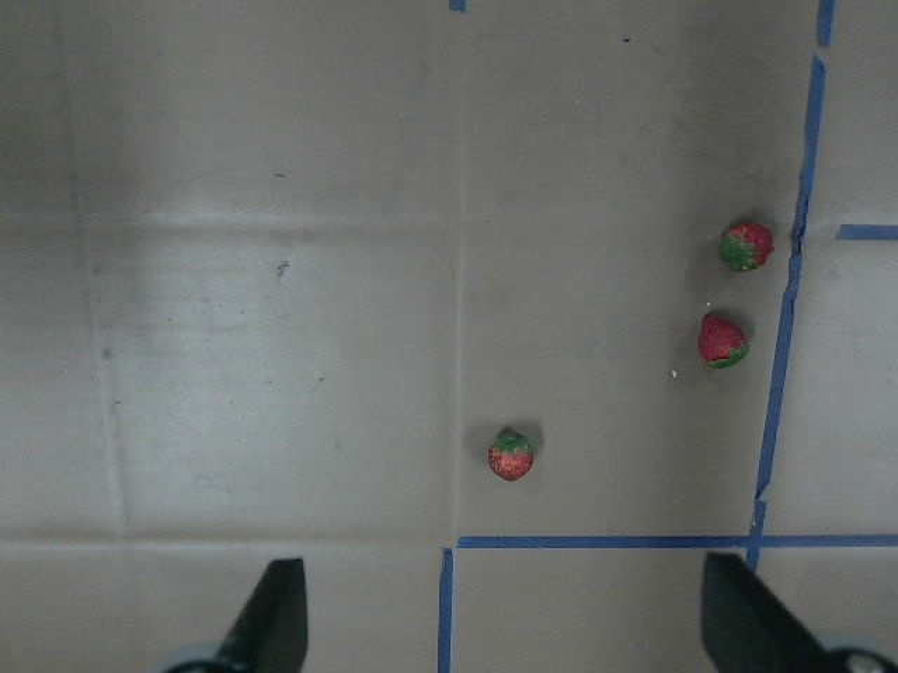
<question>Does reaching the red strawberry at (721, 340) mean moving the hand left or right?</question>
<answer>right</answer>
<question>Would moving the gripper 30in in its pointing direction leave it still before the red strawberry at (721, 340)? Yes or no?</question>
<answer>No.</answer>
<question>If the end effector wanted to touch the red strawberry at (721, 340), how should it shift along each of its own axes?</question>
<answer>6.6in to the right / 1.2in up / 11.1in forward.</answer>
